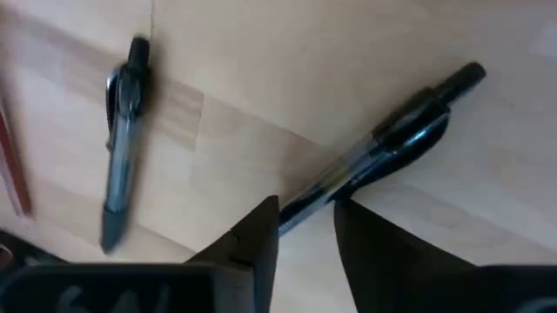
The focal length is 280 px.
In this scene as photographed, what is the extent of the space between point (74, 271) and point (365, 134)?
8.4 cm

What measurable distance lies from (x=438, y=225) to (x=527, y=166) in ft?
0.11

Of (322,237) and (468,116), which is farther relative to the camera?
(322,237)

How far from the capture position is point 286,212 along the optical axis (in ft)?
0.35

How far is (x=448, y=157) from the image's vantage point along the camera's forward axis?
9.2 centimetres

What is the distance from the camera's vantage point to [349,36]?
8.2 centimetres

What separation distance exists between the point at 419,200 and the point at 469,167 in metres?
0.02

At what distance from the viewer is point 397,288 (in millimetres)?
61

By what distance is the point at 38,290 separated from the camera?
0.04 metres

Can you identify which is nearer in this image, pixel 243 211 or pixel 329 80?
pixel 329 80

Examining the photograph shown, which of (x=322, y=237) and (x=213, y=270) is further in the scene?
(x=322, y=237)

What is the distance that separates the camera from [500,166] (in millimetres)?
91

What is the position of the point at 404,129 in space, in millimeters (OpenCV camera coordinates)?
(38, -9, 86)

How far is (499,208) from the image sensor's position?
97 mm

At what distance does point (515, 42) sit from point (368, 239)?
6.6cm

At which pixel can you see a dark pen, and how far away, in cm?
(382, 152), 9.1 cm

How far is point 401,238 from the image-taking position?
6.9 centimetres

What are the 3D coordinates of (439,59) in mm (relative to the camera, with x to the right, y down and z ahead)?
(46, -28, 81)
